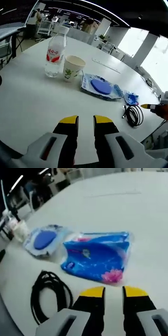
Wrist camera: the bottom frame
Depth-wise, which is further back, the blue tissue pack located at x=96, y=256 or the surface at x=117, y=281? That would be the blue tissue pack located at x=96, y=256.
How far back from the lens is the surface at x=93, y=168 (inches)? Estimated at 32.1 in.
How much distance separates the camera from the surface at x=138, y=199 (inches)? I'd say 10.5 in.
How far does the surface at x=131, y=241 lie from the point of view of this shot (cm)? 18.0 cm, roughly.
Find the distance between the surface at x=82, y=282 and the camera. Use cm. I'd say 17.4 cm.
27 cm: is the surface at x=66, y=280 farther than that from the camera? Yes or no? No.
